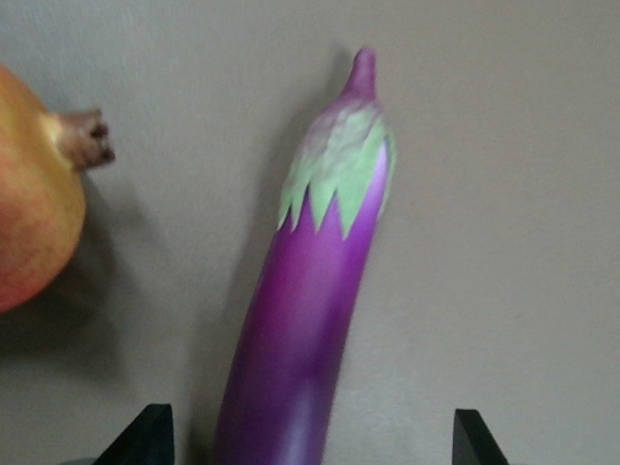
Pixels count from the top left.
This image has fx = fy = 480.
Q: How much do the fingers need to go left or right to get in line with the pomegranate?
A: 6.5 cm left
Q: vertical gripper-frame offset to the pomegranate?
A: 9.1 cm up
